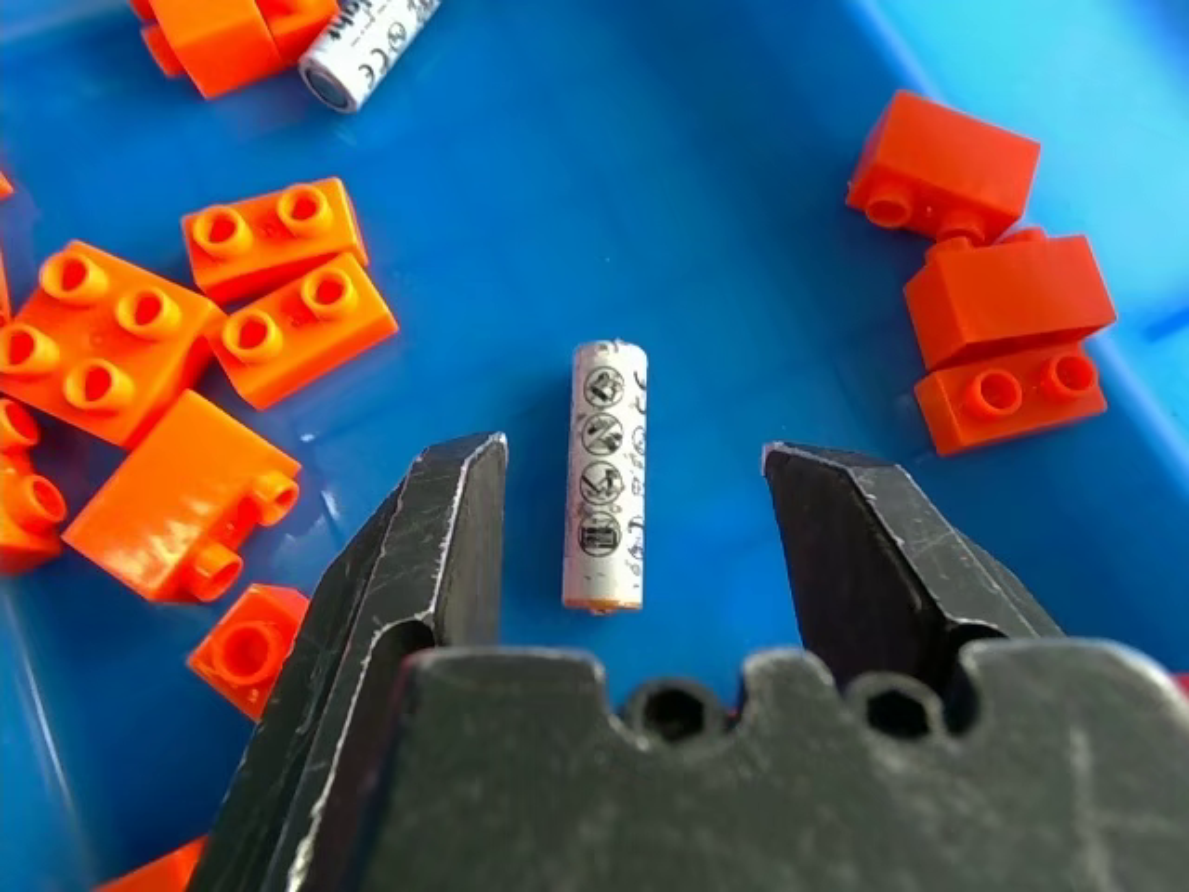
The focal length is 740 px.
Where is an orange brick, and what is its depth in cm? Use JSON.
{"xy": [168, 524], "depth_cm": 11.3}
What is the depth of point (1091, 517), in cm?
13.0
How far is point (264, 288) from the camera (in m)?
0.14
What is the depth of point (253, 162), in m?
0.15
